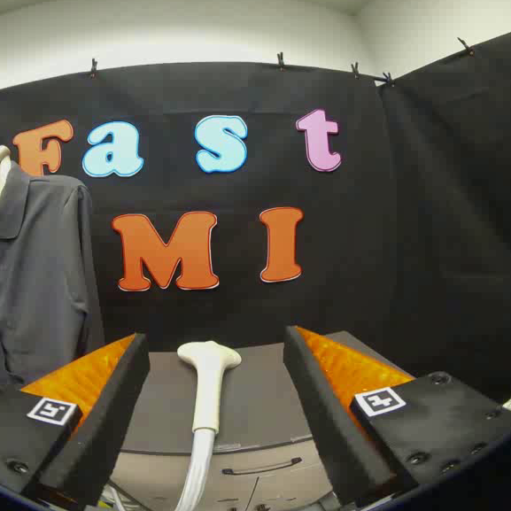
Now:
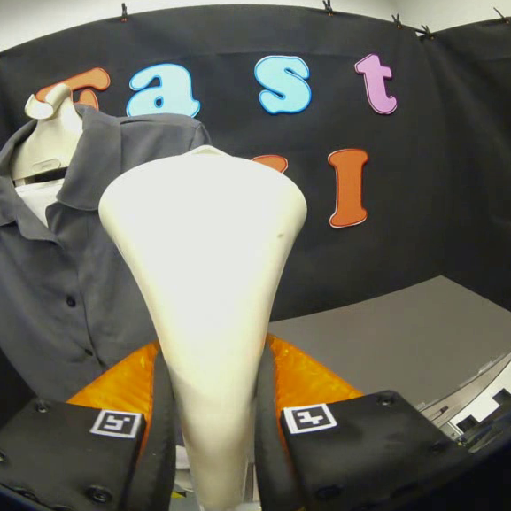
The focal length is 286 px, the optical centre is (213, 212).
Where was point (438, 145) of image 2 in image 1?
[388, 200]
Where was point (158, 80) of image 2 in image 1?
[111, 136]
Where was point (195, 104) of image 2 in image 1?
[139, 161]
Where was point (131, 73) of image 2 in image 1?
[90, 127]
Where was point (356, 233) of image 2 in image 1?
[288, 288]
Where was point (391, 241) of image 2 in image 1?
[327, 295]
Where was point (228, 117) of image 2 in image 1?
[166, 174]
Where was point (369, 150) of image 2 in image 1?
[305, 208]
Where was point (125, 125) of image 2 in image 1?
[32, 182]
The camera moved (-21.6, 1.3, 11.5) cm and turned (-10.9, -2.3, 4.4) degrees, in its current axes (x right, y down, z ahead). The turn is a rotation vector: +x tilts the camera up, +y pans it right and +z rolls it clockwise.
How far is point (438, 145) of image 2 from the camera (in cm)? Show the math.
In image 1: (388, 200)
Lens distortion: too large to triangulate
Depth by eye ≈ 105.9 cm
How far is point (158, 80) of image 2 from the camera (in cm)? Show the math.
In image 1: (111, 136)
Lens distortion: too large to triangulate
Depth by eye ≈ 89.2 cm
